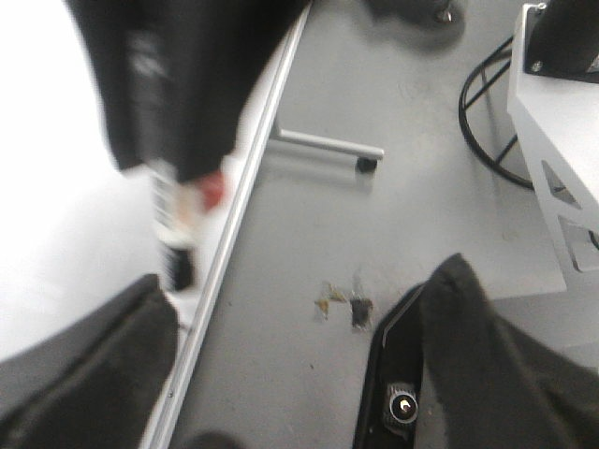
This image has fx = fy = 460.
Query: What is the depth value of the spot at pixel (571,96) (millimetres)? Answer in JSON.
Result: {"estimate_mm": 412}
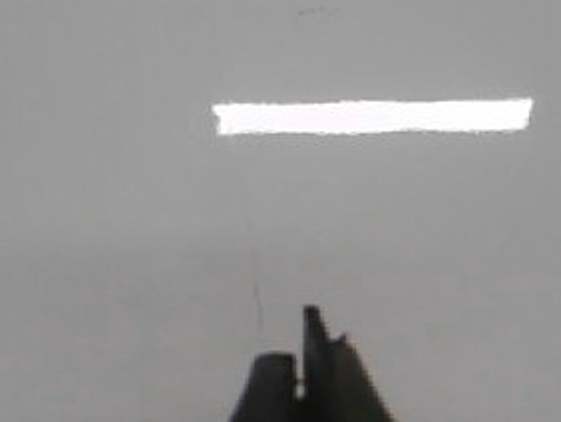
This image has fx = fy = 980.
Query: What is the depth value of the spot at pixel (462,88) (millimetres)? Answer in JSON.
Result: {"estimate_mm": 330}
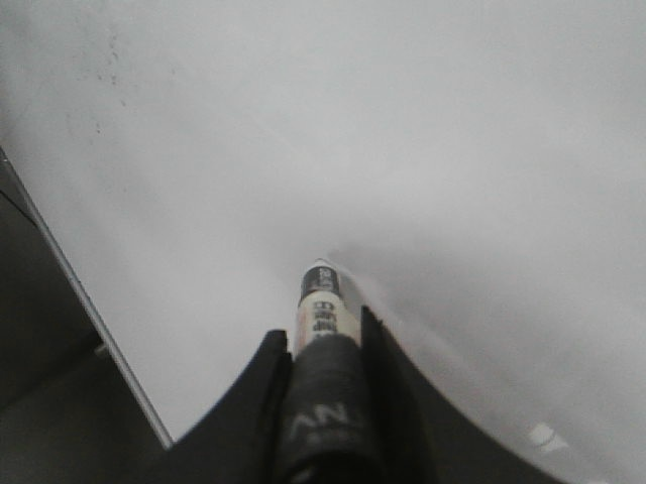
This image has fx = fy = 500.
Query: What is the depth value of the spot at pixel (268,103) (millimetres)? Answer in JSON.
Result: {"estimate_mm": 228}
